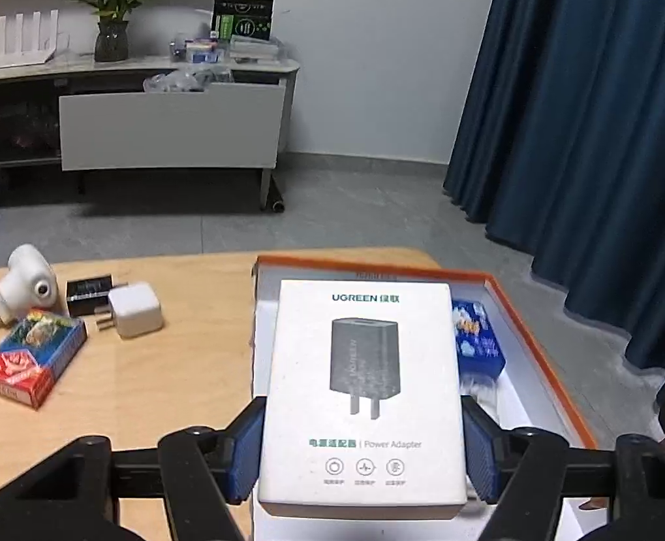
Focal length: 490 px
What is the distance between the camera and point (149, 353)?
around 15.3 inches
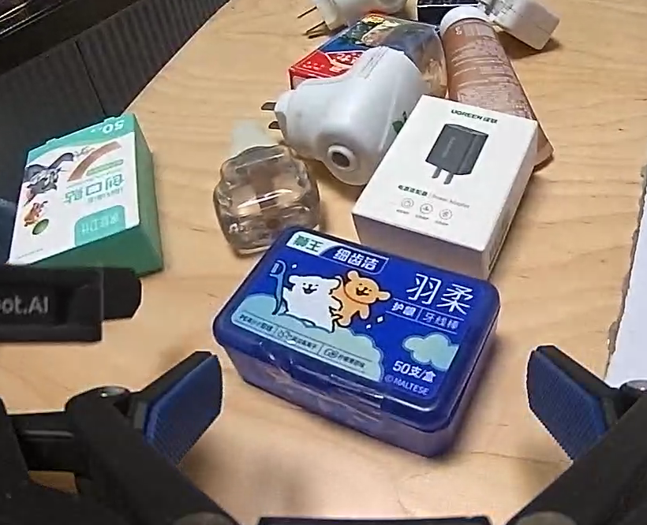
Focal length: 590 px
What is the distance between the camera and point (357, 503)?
around 7.3 inches
